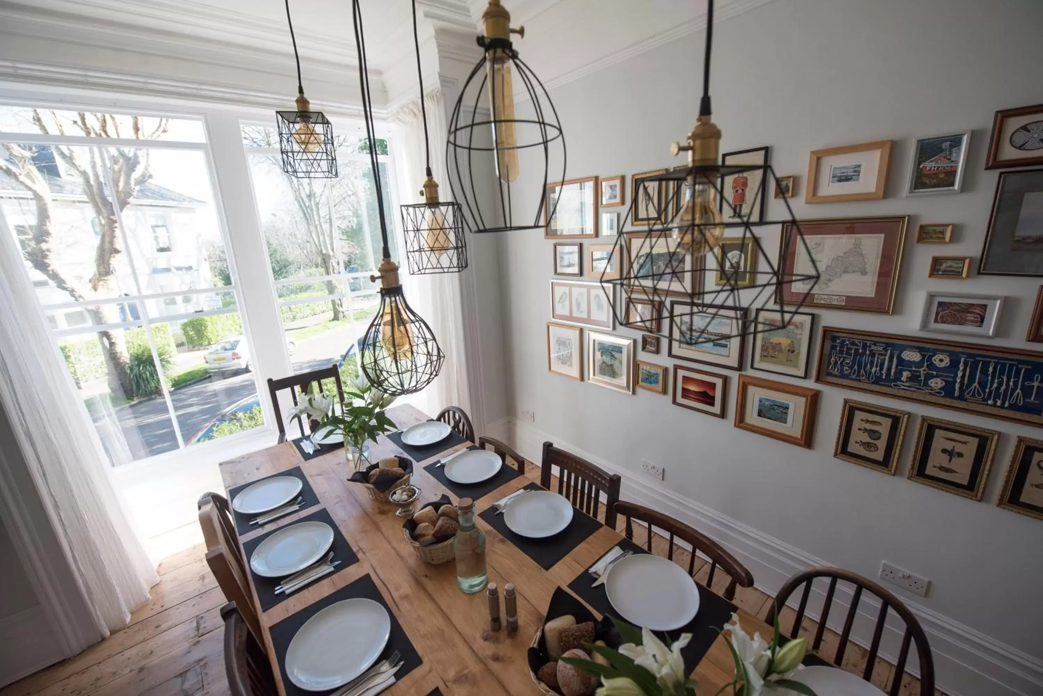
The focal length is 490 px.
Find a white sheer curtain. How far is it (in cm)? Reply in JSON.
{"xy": [434, 287], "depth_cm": 279.2}
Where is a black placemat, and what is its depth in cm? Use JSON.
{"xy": [696, 626], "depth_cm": 120.3}
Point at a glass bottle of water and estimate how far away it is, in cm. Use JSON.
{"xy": [469, 550], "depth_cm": 128.3}
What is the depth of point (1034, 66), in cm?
124.4
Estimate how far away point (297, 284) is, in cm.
272.5
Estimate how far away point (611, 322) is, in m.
2.324
